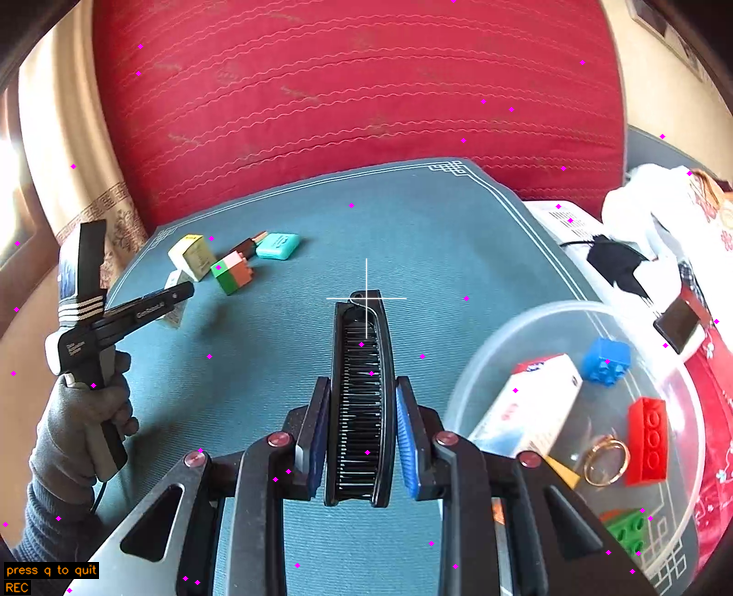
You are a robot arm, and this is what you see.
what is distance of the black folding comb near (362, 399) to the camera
109 mm, roughly.
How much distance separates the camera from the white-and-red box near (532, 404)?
Somewhere near 123 mm.
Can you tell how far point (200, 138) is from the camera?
Roughly 506 mm.
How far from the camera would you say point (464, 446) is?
72 mm from the camera.
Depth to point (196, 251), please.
Its depth is about 328 mm.
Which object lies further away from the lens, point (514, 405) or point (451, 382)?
Point (451, 382) lies farther out.
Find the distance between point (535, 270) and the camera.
Looks like 260 mm.
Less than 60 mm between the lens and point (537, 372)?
no
